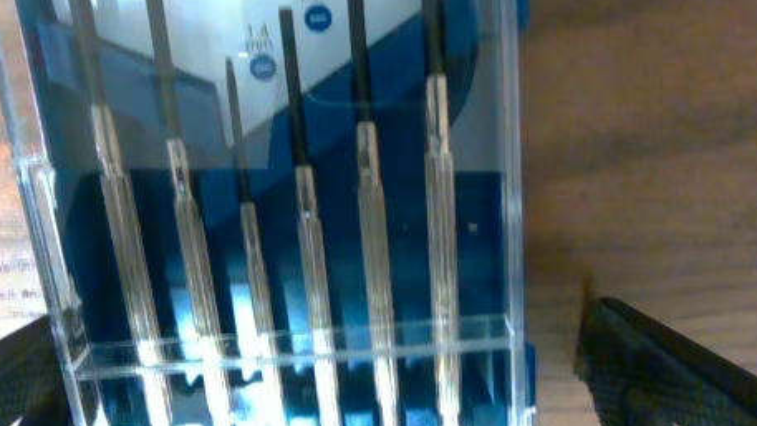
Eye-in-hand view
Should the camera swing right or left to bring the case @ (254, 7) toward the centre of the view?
left

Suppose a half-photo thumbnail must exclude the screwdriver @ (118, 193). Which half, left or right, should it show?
right

